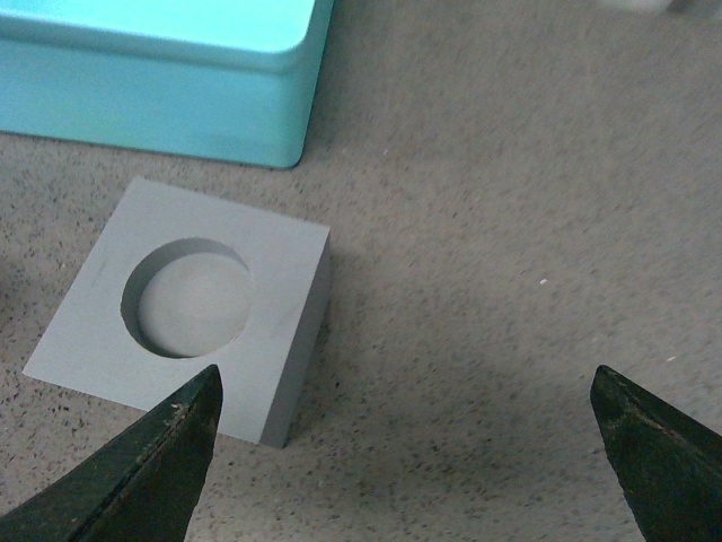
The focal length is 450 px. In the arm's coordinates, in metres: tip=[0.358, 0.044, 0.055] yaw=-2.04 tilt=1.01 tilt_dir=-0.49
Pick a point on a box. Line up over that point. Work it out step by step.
Box: pixel (207, 79)
Going straight down, the gripper lands at: (364, 453)
Gap right in the picture: about -0.084 m
Gap up in the picture: about 0.161 m
Picture right, in the arm's axes = (cos(yaw), sin(yaw)) = (cos(-2.04), sin(-2.04)) = (-0.452, -0.892)
Picture up, in the arm's axes = (-sin(yaw), cos(yaw)) = (0.892, -0.452)
Move = gap right * picture right + gap up * picture up = -0.084 * (-0.452, -0.892) + 0.161 * (0.892, -0.452) = (0.182, 0.002) m
New position = tip + move = (0.358, 0.044) + (0.182, 0.002) = (0.540, 0.046) m
Distance to move = sqrt(0.182^2 + 0.002^2) = 0.182 m
Lined up before moving (within 0.02 m)? 0.182 >= 0.02, so no
